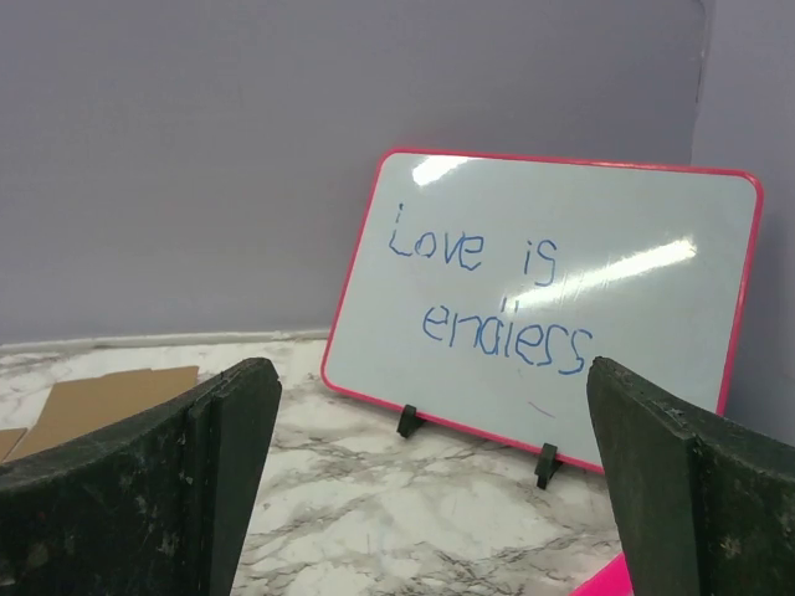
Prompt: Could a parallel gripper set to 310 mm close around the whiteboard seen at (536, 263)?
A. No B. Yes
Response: A. No

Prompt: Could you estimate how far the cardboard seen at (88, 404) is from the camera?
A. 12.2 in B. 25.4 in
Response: B. 25.4 in

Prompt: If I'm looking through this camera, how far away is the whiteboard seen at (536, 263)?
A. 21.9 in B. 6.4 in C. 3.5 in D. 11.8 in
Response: A. 21.9 in

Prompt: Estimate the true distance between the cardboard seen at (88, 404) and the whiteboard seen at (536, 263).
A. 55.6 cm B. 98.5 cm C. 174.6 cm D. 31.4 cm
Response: A. 55.6 cm

